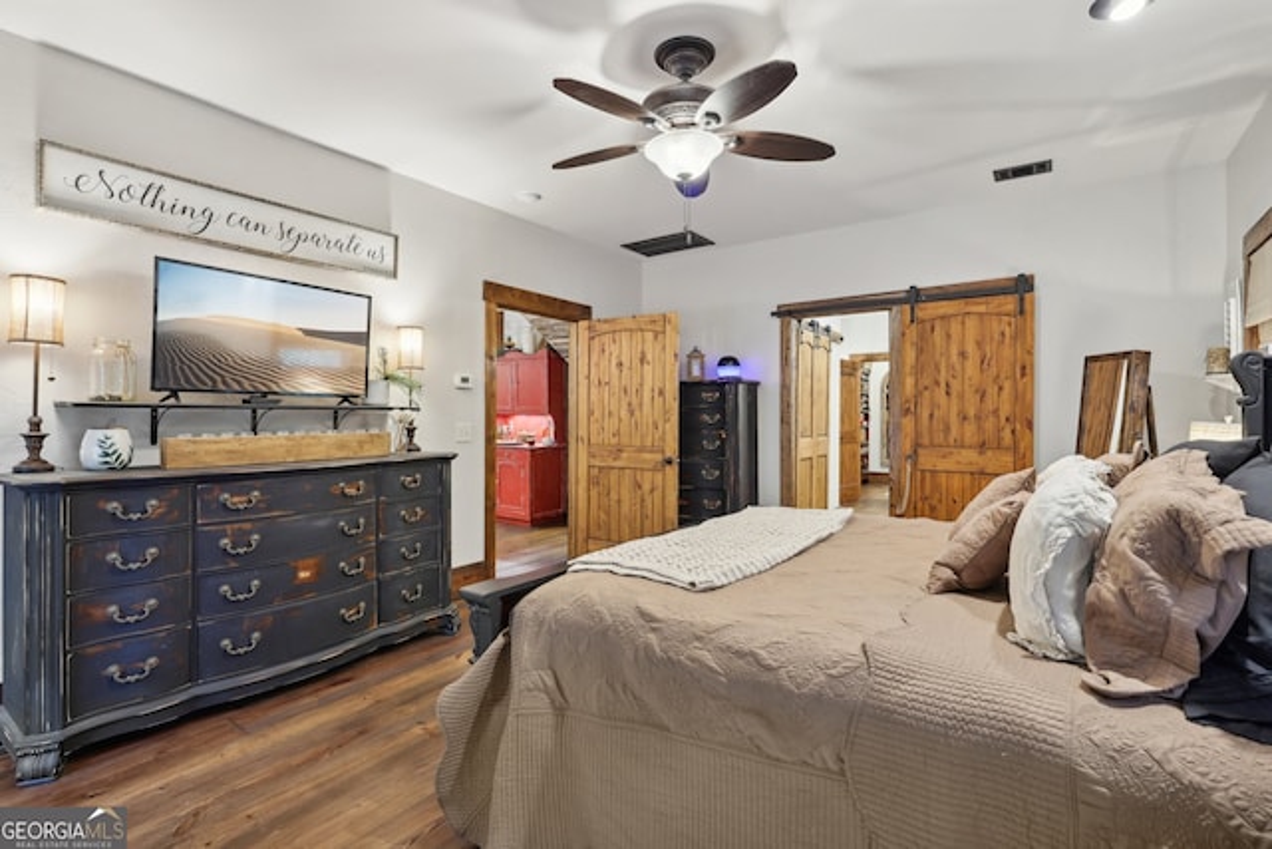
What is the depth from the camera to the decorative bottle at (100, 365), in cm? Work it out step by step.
Opposite edges: (101, 338), (102, 401)
Real size across the view ≈ 26.2 cm
Size in the image = √((102 - 101)² + (401 - 338)²) = 63 px
Focal length ≈ 630 px
Distance from the camera = focal length × real size / size in the image = 630 × 26.2 / 63 = 262.0 cm
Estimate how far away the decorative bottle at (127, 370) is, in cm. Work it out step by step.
Opposite edges: (125, 340), (131, 400)
Real size across the view ≈ 25.4 cm
Size in the image = √((131 - 125)² + (400 - 340)²) = 60 px
Distance from the camera = focal length × real size / size in the image = 630 × 25.4 / 60 = 266.7 cm
